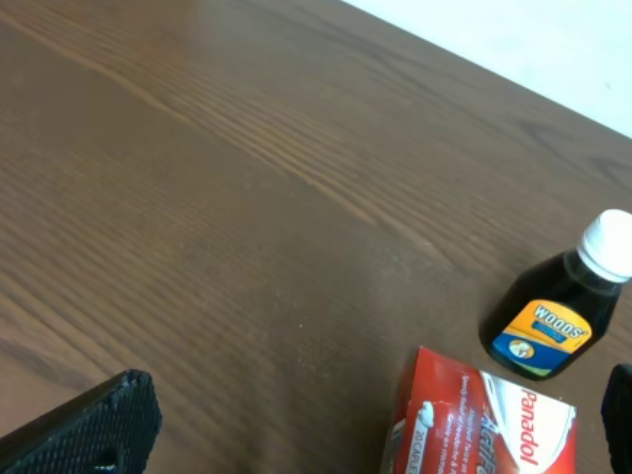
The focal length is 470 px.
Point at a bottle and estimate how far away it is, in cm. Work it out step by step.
Location: (545, 324)
Edge pixels: (544, 262), (605, 332)
Span in pixels = √((605 - 544)² + (332 - 262)²) = 93 px
Physical span ≈ 4.8 cm
Depth = focal length · physical span / span in pixels = 470 · 4.8 / 93 = 24.3 cm
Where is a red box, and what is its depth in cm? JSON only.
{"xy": [480, 434], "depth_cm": 21.3}
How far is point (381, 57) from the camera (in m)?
0.54
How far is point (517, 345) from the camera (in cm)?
26.8
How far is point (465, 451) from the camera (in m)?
0.21
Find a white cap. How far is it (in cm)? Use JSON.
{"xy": [619, 246], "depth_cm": 21.3}
